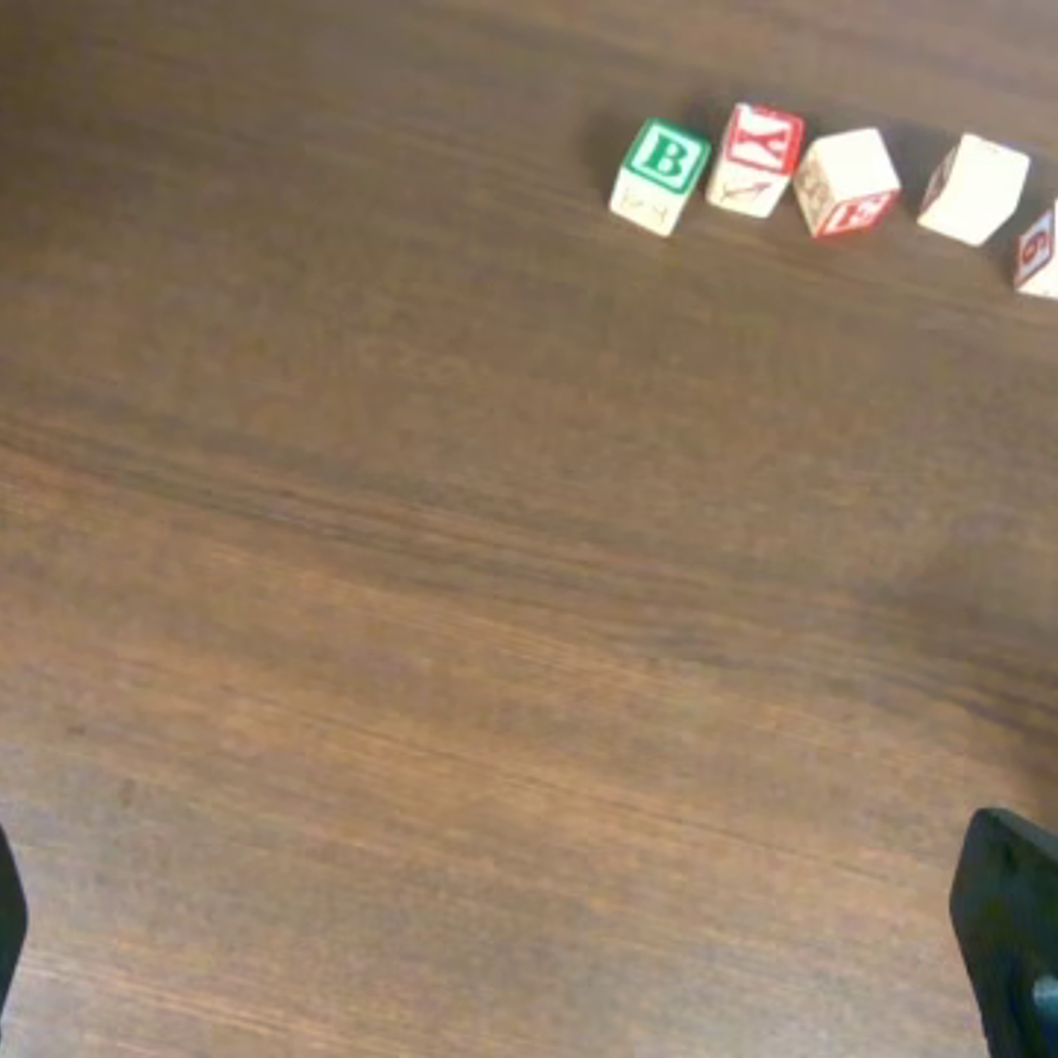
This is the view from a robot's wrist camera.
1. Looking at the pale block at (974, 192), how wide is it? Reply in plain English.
Just about 1.4in.
